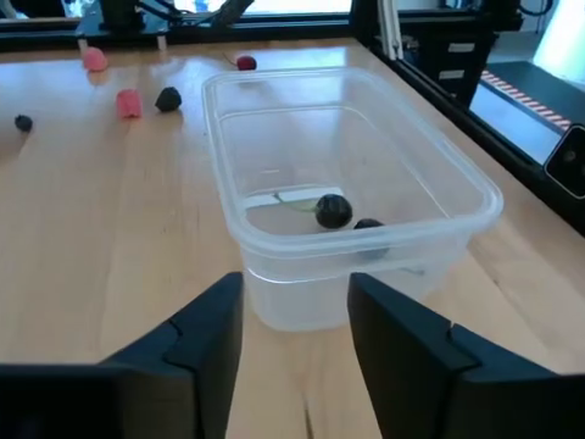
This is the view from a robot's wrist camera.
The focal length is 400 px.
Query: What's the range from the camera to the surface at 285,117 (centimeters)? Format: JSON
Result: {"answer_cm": 29.6}
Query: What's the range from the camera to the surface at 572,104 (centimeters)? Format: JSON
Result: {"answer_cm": 217.4}
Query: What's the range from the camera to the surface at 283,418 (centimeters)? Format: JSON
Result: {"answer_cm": 18.9}
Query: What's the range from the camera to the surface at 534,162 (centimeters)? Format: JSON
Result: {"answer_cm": 35.5}
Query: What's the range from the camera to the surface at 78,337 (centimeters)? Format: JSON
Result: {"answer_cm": 21.0}
